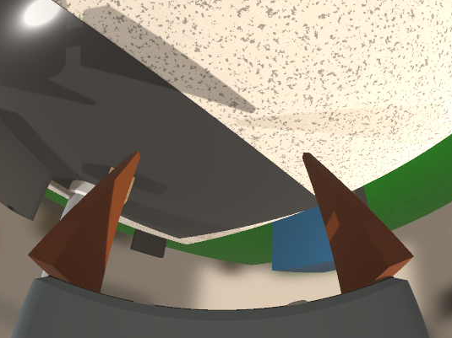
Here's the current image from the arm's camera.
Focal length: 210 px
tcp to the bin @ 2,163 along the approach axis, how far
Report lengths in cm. 3.3
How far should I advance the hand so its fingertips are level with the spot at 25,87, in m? 0.040
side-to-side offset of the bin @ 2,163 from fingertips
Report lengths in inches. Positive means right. -11.8
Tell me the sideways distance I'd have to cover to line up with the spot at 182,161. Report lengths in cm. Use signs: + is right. -3.7
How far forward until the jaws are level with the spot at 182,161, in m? 0.056
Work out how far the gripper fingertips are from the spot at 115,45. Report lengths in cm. 9.5
